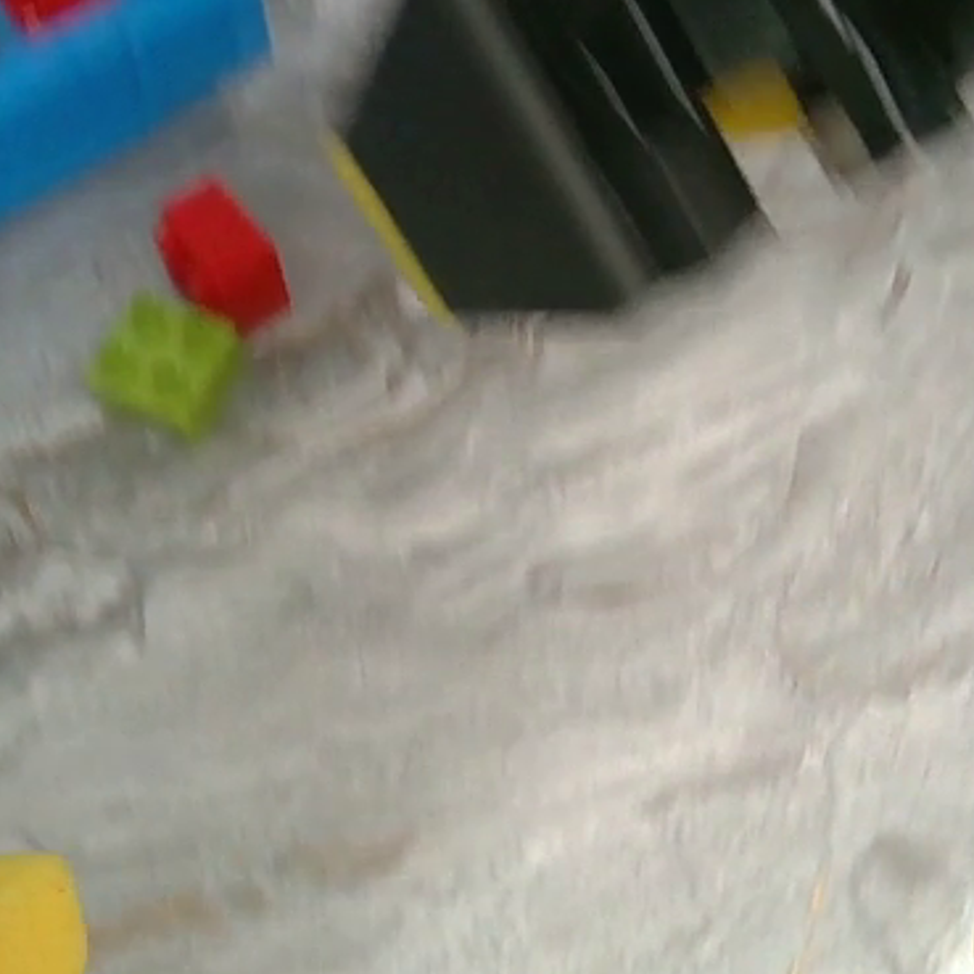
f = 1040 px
My fingers reach the red lego near [217, 252] once I move 8.5 centimeters left, 1.7 centimeters up and 21.9 centimeters forward.
Measured left/right from the fingertips, the green lego near [170, 362] sits 9.8 centimeters left.
To be level with the green lego near [170, 362], the gripper must still advance 20.5 centimeters.
